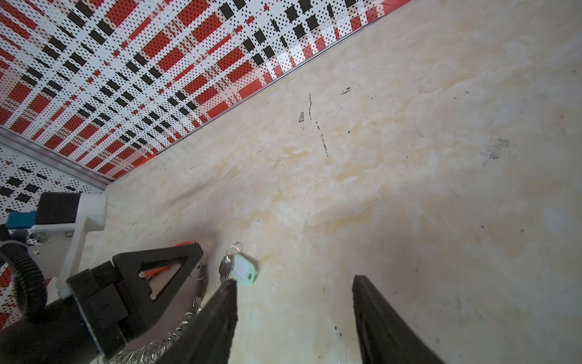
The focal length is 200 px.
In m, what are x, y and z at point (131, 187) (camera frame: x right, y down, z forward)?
(-0.451, 0.025, 0.561)

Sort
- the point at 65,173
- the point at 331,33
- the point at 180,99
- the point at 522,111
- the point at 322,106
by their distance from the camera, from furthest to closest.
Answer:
the point at 65,173 → the point at 180,99 → the point at 331,33 → the point at 322,106 → the point at 522,111

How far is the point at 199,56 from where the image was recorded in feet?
1.52

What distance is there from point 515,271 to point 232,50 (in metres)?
0.54

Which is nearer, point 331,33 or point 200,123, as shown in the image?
point 331,33

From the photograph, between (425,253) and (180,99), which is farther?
(180,99)

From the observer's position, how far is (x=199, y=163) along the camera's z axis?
42.9cm

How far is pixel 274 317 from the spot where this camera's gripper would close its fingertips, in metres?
0.12

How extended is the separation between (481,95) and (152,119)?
703 millimetres

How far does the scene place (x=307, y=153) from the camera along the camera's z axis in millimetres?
280

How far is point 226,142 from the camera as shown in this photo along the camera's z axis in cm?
41.3

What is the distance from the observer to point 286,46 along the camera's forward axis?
0.46m

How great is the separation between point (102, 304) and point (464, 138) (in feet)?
1.07

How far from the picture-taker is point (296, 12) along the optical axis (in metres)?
0.41

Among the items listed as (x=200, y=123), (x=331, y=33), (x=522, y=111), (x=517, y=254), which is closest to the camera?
(x=517, y=254)

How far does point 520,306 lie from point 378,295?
0.12 metres

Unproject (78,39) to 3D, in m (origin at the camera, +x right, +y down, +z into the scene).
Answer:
(-0.447, -0.268, 0.421)

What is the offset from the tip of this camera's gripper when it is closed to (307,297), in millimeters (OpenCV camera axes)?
(13, 51, 91)

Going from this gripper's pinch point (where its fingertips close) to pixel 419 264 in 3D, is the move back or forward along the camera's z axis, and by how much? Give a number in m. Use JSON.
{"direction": "forward", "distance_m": 0.062}

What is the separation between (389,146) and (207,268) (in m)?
0.26

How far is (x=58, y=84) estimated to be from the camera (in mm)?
484

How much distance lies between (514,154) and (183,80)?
1.974 ft

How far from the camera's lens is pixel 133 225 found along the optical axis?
43.9 centimetres

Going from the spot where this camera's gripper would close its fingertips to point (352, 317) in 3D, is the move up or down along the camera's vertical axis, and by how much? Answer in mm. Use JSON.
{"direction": "down", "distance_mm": 52}

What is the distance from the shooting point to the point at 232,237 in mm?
271

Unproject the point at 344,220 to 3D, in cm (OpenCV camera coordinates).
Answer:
(5.0, 3.9, 20.5)

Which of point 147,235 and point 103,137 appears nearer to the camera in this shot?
point 147,235
